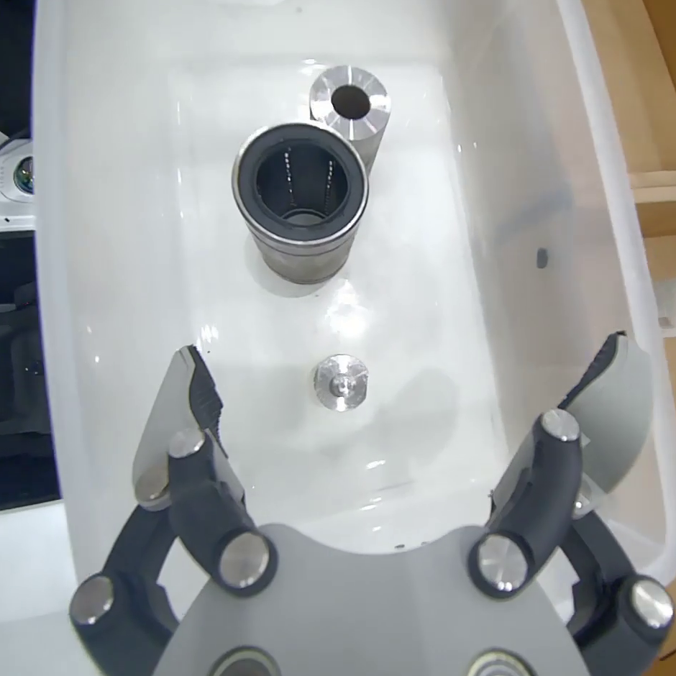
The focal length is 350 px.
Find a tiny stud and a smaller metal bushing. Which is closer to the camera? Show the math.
Tiny stud: pixel (341, 380), depth: about 19.3 cm
Smaller metal bushing: pixel (349, 114), depth: about 15.9 cm
Compare the depths: 15.9 < 19.3
Closer: smaller metal bushing
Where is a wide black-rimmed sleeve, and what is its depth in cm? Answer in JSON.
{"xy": [300, 201], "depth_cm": 18.0}
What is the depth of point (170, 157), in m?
0.185
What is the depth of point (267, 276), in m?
0.191
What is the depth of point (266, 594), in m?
0.053
